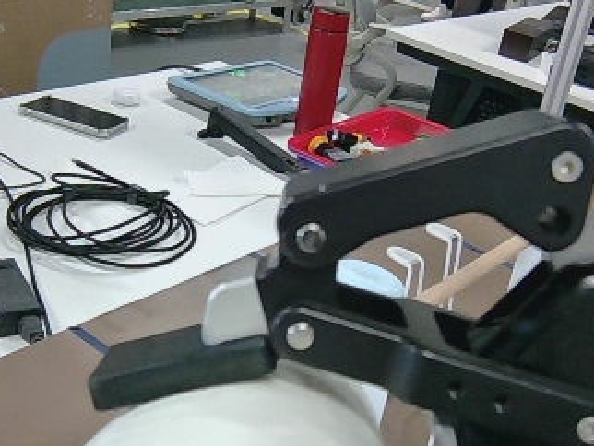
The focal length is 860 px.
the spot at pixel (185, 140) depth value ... 138.3 centimeters
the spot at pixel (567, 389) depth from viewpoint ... 15.8 centimeters
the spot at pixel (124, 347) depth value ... 17.1 centimeters
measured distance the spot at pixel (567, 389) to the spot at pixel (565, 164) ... 4.2 centimeters
